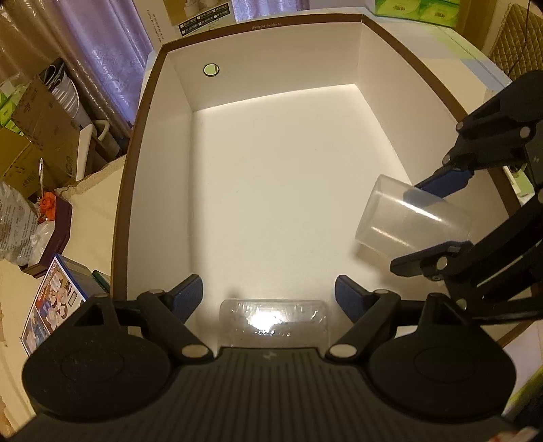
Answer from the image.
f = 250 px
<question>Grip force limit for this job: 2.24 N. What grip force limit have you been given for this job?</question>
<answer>The grip force limit is 2.24 N.</answer>
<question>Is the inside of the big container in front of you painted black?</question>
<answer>No, it's white.</answer>
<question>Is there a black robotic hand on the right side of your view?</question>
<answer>Yes, a black robotic hand reaches in from the right.</answer>
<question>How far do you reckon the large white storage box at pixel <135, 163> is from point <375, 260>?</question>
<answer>20.4 centimeters</answer>
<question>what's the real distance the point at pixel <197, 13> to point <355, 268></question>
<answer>40.7 centimeters</answer>
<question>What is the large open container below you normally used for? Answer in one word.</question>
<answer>Storage</answer>
